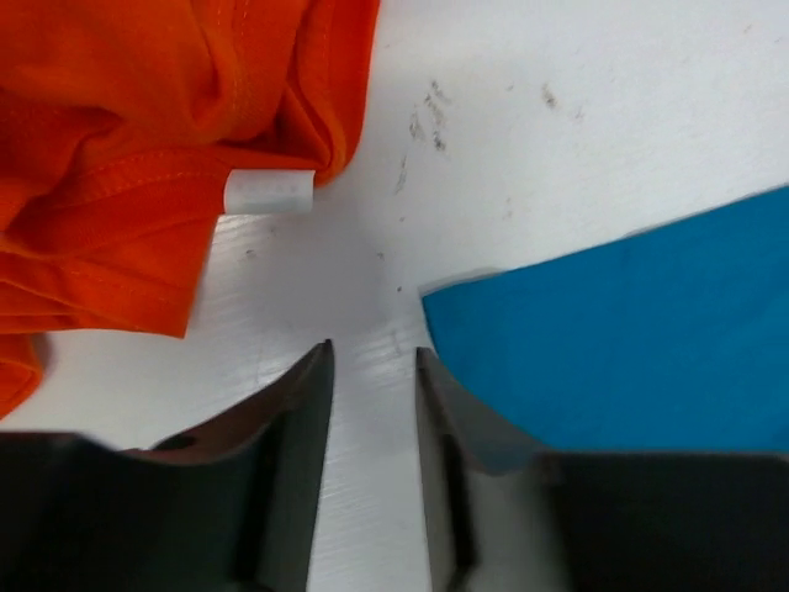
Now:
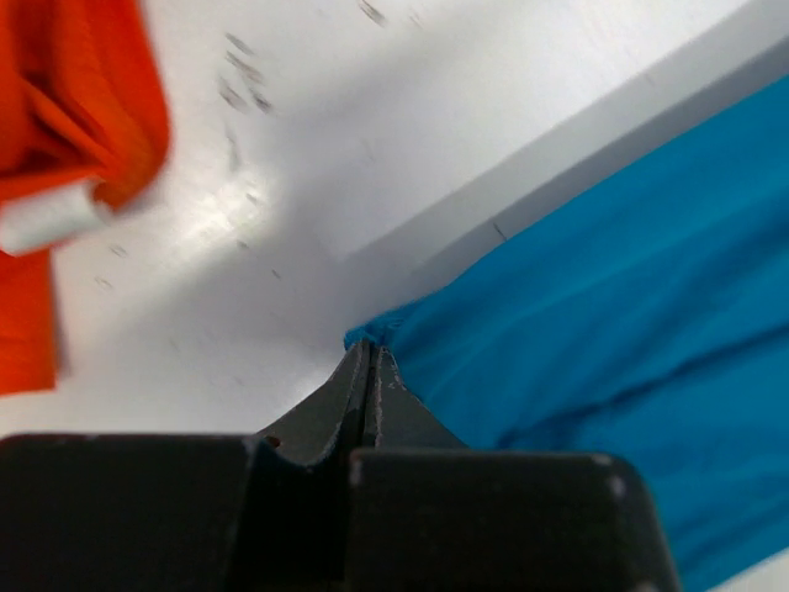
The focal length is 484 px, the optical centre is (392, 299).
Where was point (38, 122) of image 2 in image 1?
[277, 110]
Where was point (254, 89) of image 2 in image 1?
[436, 130]
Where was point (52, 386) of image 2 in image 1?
[182, 335]
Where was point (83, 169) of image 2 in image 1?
[302, 159]
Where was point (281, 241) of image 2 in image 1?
[413, 261]
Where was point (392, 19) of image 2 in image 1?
[560, 108]
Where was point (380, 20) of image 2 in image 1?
[551, 106]
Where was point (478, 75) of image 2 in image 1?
[611, 173]
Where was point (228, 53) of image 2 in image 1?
[427, 95]
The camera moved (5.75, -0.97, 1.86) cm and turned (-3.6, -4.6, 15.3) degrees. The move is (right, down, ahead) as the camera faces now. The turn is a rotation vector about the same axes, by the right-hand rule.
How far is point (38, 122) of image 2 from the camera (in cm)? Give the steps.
Same point in image 1: (277, 110)
Lens distortion: small
Without the rotation = (277, 110) rotated by (3.6, 4.6, -15.3) degrees = (265, 111)
Parallax in x = 265 - 38 = 227 px
Pixels from centre = 265 - 392 = -127 px
Depth = (focal length · move right - pixels from centre · move ahead) / parallax = (484 · 5.75 - (-127) · 1.86) / 227 = (2783 - (-236.22)) / 227 = 3019.22 / 227 = 13.3 cm
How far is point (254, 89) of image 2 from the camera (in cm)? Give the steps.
Same point in image 1: (436, 130)
Lens distortion: small
Without the rotation = (436, 130) rotated by (3.6, 4.6, -15.3) degrees = (425, 83)
Parallax in x = 425 - 254 = 171 px
Pixels from centre = 425 - 392 = 33 px
Depth = (focal length · move right - pixels from centre · move ahead) / parallax = (484 · 5.75 - 33 · 1.86) / 171 = (2783 - 61.38) / 171 = 2721.62 / 171 = 15.9 cm
